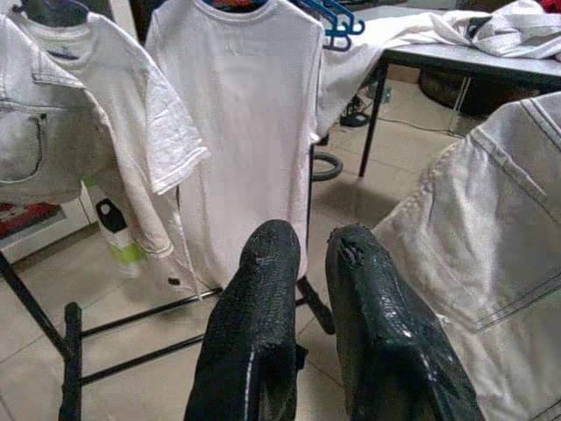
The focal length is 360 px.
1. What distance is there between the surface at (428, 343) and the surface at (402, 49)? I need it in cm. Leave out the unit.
78.1
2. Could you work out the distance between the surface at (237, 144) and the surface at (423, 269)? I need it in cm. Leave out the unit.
49.8
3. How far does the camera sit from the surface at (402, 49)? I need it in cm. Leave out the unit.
72.6
